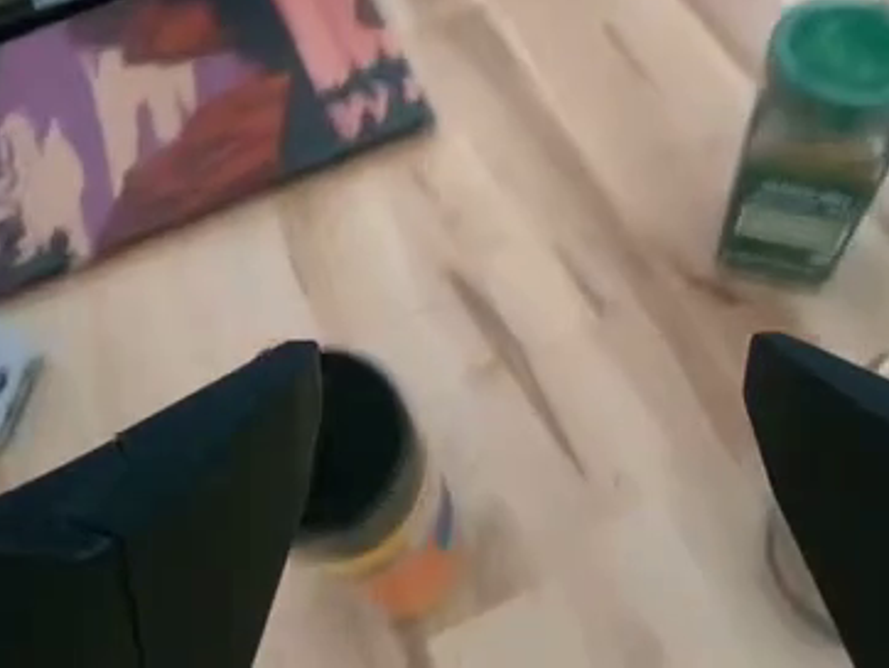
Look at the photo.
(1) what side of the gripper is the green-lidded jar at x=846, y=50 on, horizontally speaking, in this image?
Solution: right
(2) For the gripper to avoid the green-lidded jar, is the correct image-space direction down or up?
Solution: down
